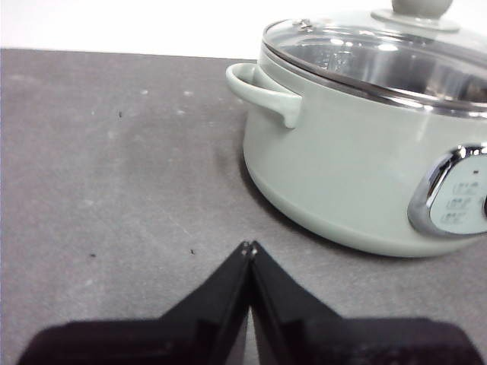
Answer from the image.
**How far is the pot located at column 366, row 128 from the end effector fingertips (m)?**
0.126

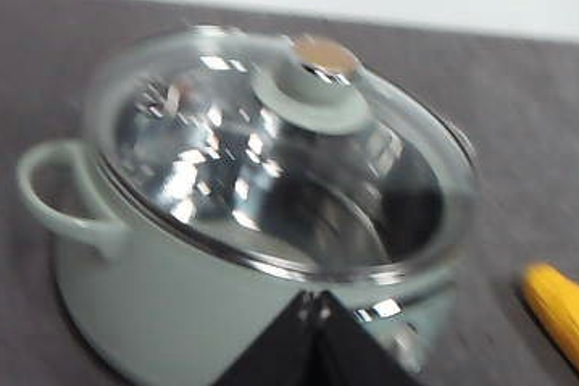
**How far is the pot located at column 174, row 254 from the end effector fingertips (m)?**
0.223

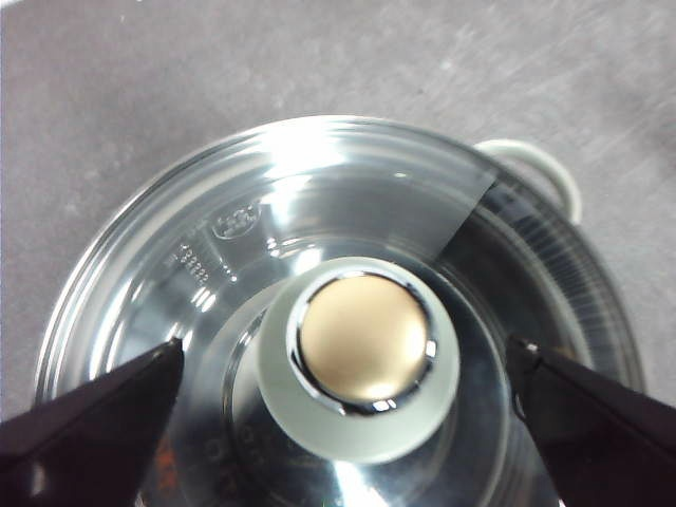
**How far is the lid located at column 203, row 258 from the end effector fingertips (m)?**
0.134

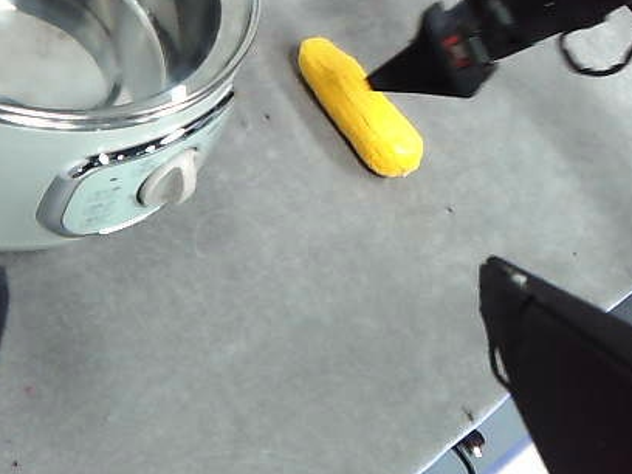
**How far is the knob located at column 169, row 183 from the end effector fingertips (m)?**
0.225

